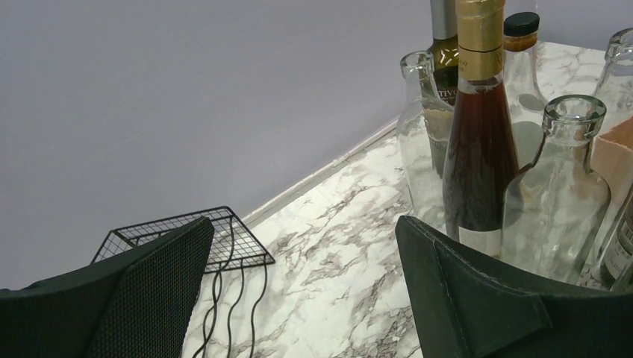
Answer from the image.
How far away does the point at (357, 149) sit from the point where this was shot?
about 648 millimeters

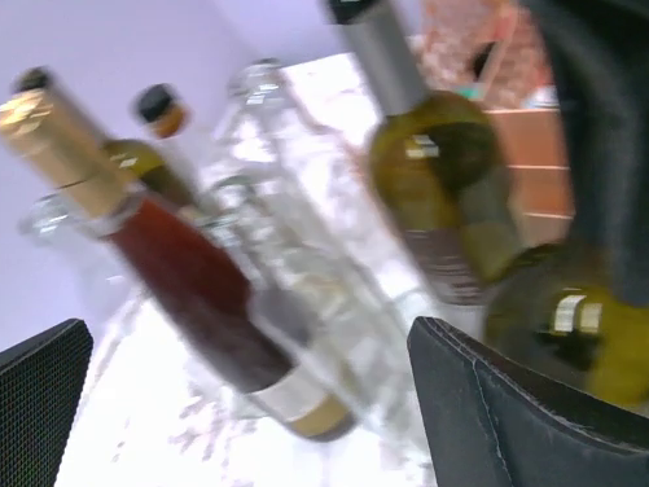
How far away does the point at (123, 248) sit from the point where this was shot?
about 293 millimeters

